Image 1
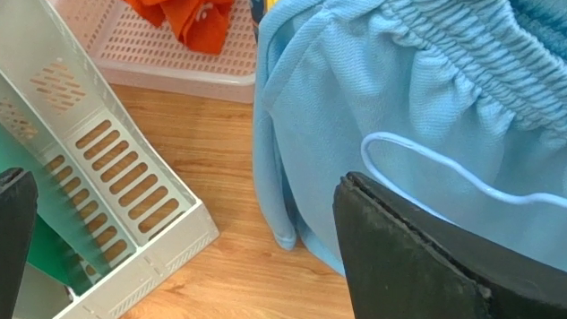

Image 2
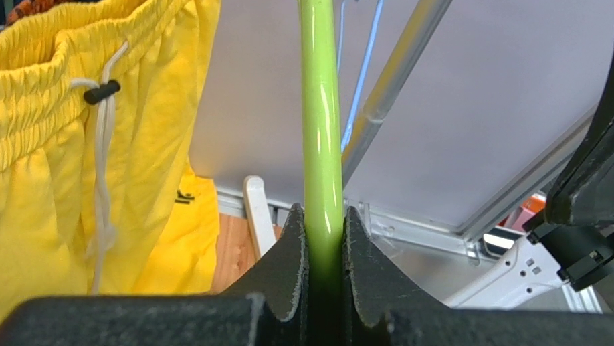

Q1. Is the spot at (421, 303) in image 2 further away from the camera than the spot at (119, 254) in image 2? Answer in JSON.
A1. {"value": false}

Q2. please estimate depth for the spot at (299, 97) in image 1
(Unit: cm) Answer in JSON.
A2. {"value_cm": 32.2}

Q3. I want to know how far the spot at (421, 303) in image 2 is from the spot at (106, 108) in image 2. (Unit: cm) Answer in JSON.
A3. {"value_cm": 24.5}

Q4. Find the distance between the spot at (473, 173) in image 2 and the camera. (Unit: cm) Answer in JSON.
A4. {"value_cm": 70.7}

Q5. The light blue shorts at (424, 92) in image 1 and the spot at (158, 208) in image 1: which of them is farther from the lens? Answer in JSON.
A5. {"value": "spot at (158, 208) in image 1"}

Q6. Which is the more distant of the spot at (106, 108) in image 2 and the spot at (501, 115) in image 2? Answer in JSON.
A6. {"value": "spot at (501, 115) in image 2"}

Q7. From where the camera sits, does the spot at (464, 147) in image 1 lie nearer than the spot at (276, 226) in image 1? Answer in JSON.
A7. {"value": true}

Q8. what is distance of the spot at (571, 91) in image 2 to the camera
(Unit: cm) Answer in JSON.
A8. {"value_cm": 57.2}

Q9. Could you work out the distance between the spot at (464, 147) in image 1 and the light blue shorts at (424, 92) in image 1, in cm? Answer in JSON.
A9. {"value_cm": 3.9}

